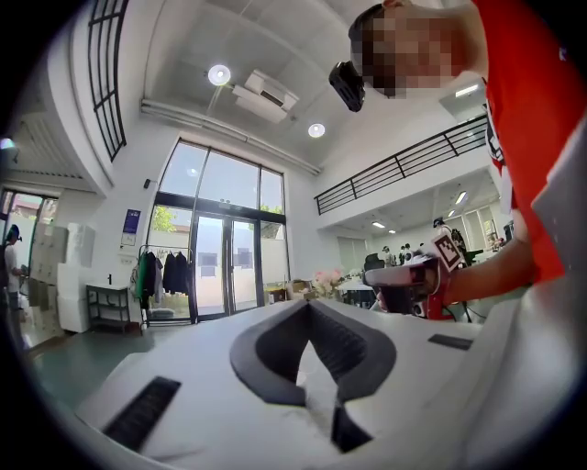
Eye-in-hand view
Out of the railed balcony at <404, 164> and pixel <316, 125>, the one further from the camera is pixel <316, 125>.
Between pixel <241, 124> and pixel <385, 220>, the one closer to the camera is pixel <241, 124>.
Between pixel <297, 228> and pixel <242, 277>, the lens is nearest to pixel <242, 277>.
